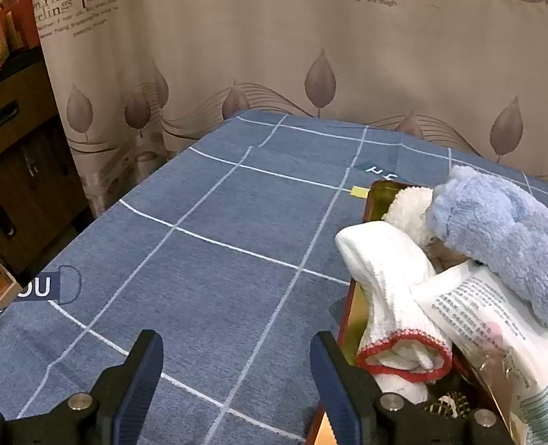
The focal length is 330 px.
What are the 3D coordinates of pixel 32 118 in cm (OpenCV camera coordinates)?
(-51.6, -24.3, 56.1)

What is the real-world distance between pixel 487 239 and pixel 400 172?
233 mm

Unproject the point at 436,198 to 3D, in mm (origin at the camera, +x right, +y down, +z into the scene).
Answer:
(97, -15, 181)

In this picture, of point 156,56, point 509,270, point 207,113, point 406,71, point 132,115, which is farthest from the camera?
point 132,115

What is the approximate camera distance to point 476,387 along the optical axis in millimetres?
147

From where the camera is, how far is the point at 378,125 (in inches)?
18.42

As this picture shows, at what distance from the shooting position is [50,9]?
0.353 meters

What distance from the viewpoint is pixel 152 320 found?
0.224 m

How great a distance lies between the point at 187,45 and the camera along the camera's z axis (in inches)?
17.93

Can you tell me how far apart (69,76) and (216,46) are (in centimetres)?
25.1

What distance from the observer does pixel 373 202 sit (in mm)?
259

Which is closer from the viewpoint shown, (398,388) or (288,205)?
(398,388)

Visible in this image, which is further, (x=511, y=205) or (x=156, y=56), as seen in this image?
(x=156, y=56)

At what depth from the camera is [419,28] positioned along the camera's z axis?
1.147 feet

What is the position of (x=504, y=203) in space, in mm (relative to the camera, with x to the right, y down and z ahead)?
(131, -13, 155)

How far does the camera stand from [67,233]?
2.503 feet

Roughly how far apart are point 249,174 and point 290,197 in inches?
2.53

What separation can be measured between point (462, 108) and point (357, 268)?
361 millimetres

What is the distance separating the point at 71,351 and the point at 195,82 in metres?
0.449

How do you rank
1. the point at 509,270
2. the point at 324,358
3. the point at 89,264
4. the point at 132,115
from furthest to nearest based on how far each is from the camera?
the point at 132,115 → the point at 89,264 → the point at 509,270 → the point at 324,358

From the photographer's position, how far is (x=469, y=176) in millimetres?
175

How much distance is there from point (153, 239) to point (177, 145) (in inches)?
13.15

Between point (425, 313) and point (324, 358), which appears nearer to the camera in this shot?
point (324, 358)
